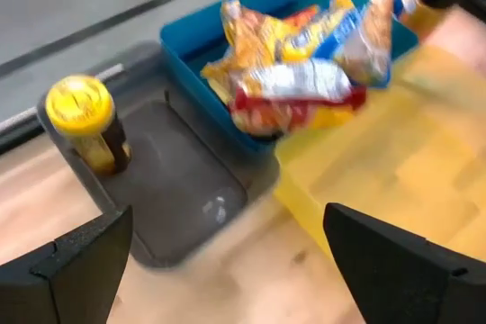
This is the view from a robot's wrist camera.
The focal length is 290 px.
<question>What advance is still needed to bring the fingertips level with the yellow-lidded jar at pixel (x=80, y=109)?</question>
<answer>About 12.5 cm</answer>
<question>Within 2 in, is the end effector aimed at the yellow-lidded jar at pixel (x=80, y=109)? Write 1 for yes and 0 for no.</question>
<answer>0</answer>
